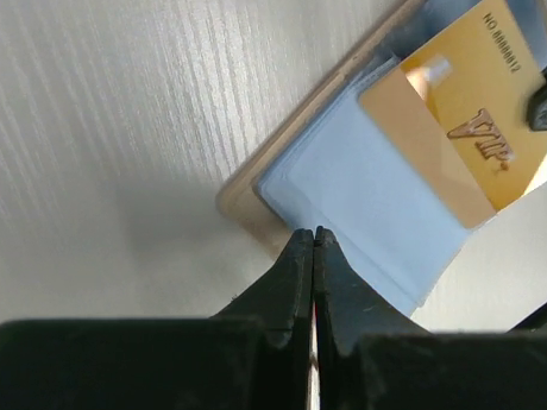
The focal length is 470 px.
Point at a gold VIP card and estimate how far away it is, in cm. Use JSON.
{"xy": [476, 74], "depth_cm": 15.8}
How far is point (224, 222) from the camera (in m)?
0.145
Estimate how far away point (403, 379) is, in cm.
3.1
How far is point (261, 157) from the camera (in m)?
0.146
